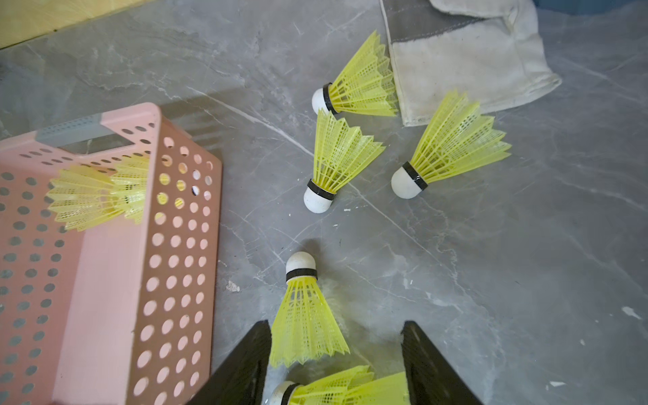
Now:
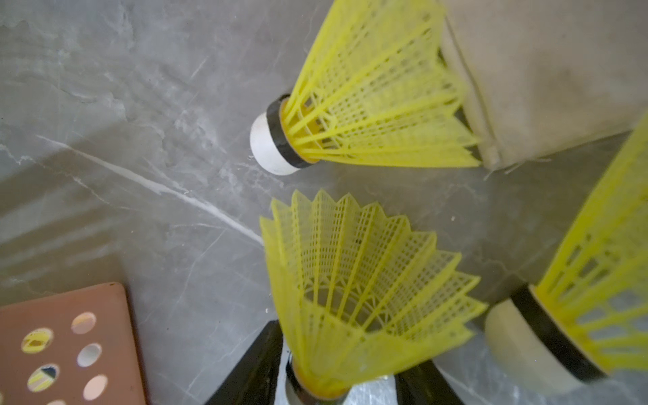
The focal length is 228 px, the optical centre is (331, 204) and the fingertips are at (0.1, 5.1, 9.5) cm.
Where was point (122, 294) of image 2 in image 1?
[222, 165]
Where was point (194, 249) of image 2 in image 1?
[266, 149]
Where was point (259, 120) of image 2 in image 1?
[318, 91]
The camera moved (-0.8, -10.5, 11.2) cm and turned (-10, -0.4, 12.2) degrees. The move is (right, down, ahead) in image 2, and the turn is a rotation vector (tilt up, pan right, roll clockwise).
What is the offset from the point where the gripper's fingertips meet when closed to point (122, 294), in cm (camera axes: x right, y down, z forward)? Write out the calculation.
In image 1: (222, 165)
Lens distortion: small, but non-square pixels can throw off triangulation
Estimated depth ~ 13.0 cm
Right of the camera ~ -12.0 cm
Down from the camera ~ 4.8 cm
From the fingertips = (right, down, depth) - fingertips = (-12.0, 4.8, 13.0) - (0.1, 5.1, 9.5) = (-12.1, -0.3, 3.5) cm
Between the fingers? no
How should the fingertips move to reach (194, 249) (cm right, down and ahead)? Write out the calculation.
In image 1: (266, 149)
Lens distortion: small, but non-square pixels can throw off triangulation
Estimated depth ~ 12.5 cm
Right of the camera ~ -7.5 cm
Down from the camera ~ 2.3 cm
From the fingertips = (right, down, depth) - fingertips = (-7.5, 2.3, 12.5) - (0.1, 5.1, 9.5) = (-7.6, -2.8, 3.0) cm
Between the fingers? no
